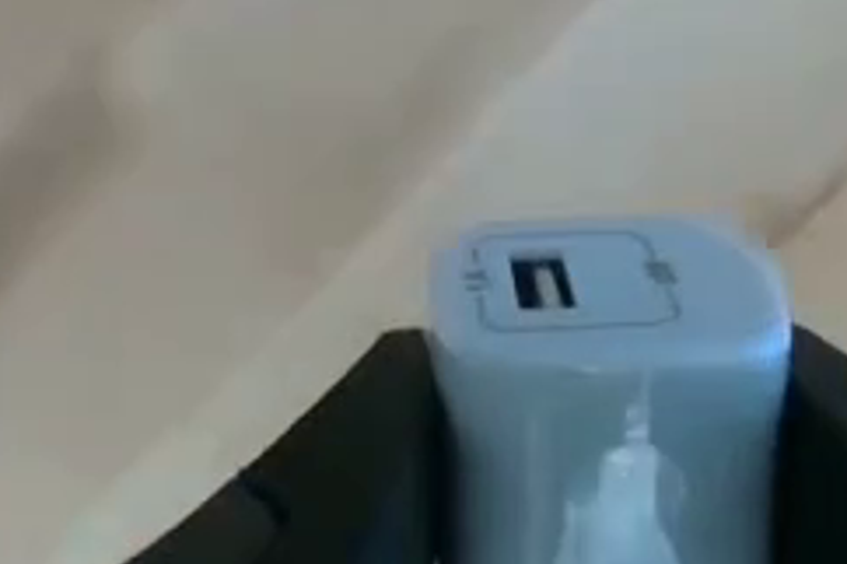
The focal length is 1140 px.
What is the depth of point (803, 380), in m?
0.092
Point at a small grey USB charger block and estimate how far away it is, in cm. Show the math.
Pixel: (607, 467)
Edges: (449, 465), (775, 465)
Size in pixels = 775 - 449 = 326 px
True size ≈ 2.6 cm
Distance = focal length × true size / size in pixels = 1140 × 2.6 / 326 = 9.1 cm
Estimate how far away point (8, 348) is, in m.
0.163
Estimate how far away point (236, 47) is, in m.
0.165
